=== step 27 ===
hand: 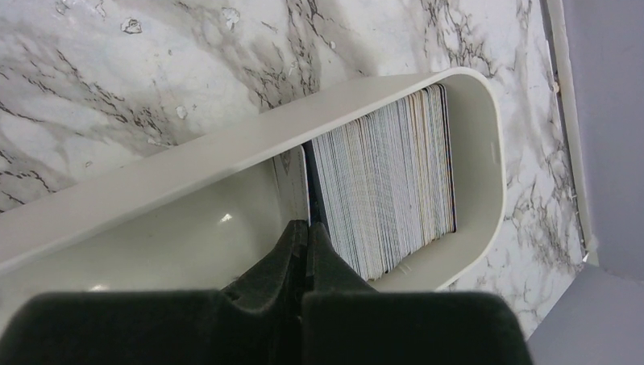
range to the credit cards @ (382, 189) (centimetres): 16.9
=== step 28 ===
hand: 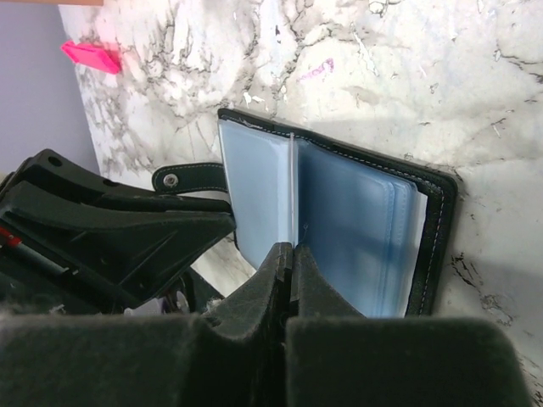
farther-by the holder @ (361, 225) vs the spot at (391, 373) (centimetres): 12.7
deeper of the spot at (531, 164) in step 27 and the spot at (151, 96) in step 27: spot at (531, 164) in step 27
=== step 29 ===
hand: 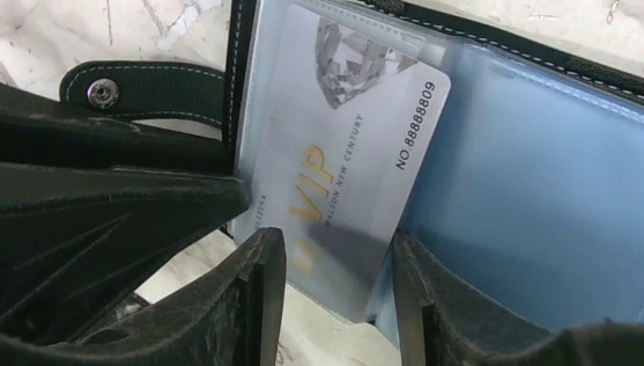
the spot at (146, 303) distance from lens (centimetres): 25.5
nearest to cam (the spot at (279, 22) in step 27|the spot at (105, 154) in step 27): spot at (105, 154) in step 27
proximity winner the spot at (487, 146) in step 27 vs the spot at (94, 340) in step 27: spot at (94, 340) in step 27
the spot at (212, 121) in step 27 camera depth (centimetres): 17.9
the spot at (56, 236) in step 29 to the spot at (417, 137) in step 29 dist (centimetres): 10.1
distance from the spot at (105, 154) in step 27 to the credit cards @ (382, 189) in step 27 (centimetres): 12.9
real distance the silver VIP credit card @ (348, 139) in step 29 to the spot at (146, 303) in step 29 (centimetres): 16.4
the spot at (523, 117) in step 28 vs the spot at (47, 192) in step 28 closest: spot at (523, 117) in step 28
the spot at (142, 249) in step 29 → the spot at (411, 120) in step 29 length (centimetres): 9.1
